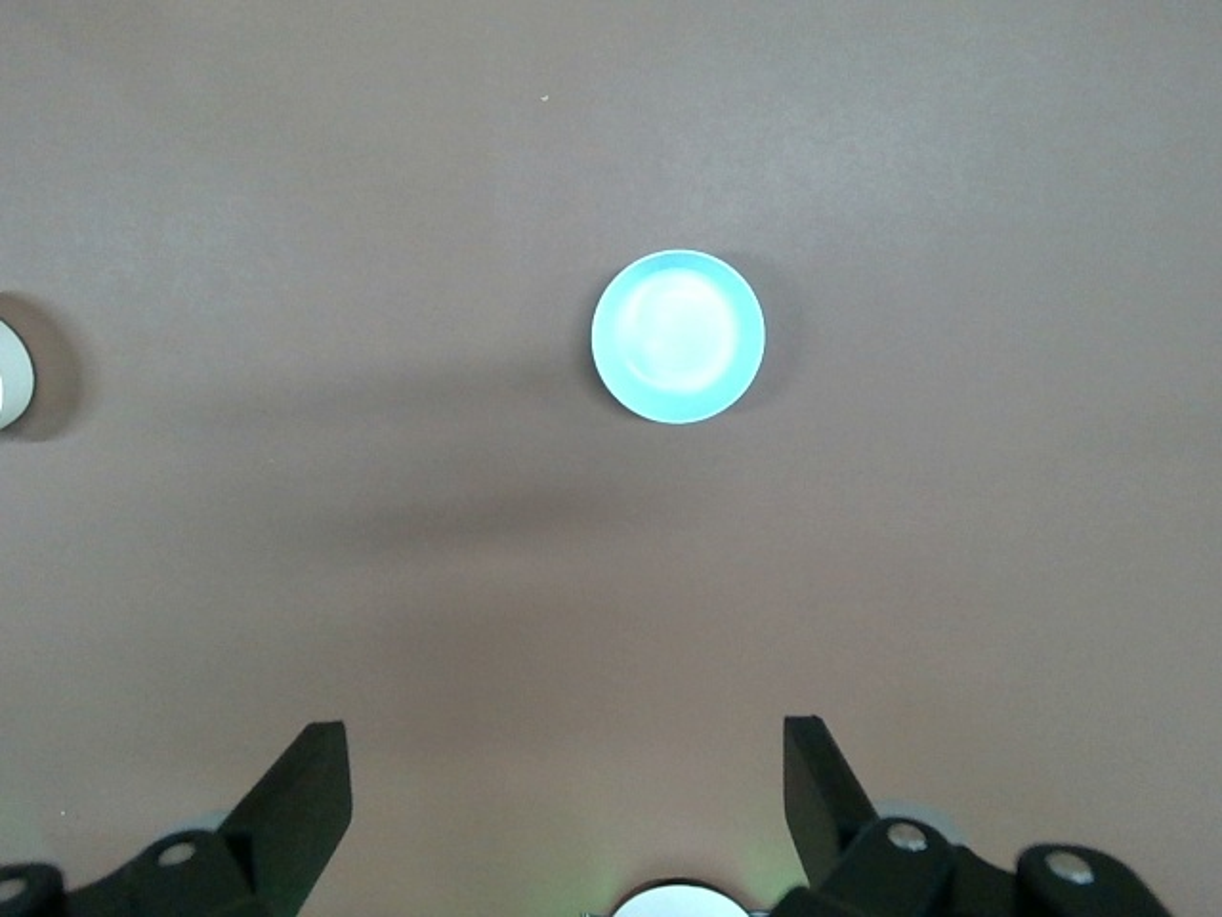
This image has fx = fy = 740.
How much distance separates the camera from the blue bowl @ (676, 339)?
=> 21.7 inches.
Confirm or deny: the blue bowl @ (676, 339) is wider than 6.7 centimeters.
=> Yes.
